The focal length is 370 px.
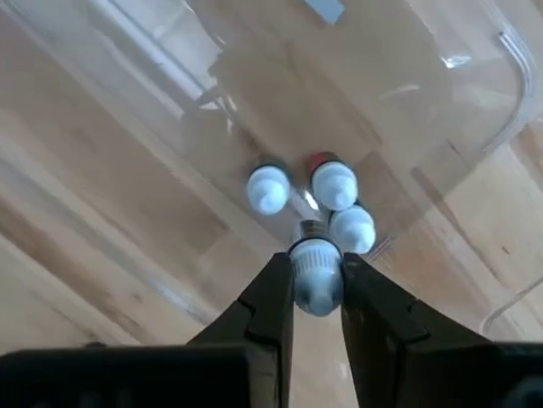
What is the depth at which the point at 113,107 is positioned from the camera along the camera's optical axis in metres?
0.176

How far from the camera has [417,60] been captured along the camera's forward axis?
0.554 ft

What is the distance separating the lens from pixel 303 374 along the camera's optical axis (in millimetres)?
223

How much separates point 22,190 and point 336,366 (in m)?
0.199

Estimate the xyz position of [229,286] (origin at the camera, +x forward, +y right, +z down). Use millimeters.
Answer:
(204, -23, 45)

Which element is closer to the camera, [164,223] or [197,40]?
[197,40]

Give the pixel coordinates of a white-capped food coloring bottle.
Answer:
[313,272]

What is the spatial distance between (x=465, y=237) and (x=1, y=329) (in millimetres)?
265

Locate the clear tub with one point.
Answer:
(503, 103)

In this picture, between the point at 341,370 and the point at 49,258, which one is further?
the point at 341,370

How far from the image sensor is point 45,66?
6.69 inches

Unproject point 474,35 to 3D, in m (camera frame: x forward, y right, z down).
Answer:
(0.166, 0.094, -0.078)

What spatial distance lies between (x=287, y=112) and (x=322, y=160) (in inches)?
1.15

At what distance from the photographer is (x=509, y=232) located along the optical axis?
0.639 ft

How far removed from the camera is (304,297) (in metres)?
0.097

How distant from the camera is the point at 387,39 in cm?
16.6

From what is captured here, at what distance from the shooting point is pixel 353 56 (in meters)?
0.169

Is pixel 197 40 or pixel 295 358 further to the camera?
pixel 295 358

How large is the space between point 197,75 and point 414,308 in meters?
0.144
